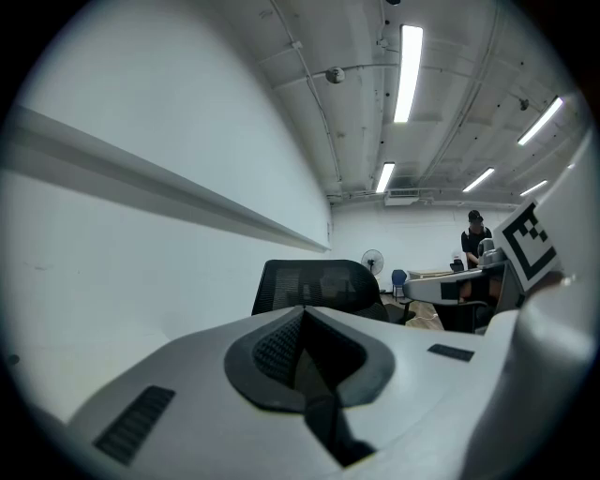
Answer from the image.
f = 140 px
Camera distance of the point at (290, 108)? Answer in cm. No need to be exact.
around 151cm
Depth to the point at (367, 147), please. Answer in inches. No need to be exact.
around 92in
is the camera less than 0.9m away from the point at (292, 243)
no
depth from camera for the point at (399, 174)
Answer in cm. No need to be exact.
around 314cm
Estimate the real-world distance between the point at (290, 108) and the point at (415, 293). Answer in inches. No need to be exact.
around 90in
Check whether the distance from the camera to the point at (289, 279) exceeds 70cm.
no
